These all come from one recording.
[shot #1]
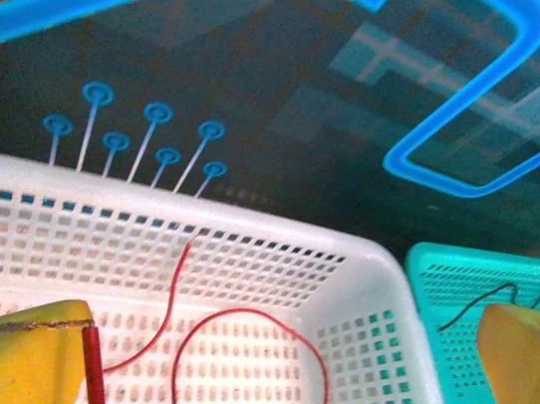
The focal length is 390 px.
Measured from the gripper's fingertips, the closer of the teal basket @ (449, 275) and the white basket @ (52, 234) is the white basket.
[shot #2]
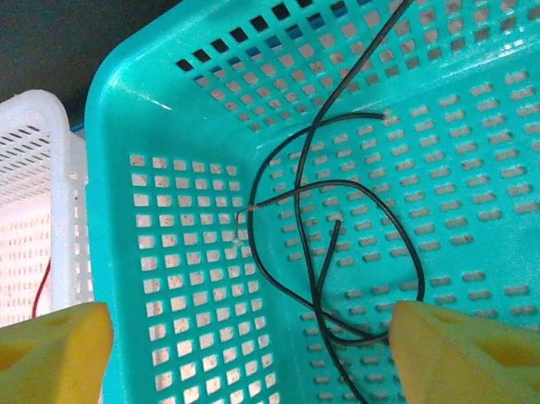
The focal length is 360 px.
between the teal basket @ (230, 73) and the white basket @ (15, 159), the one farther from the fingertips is the white basket.
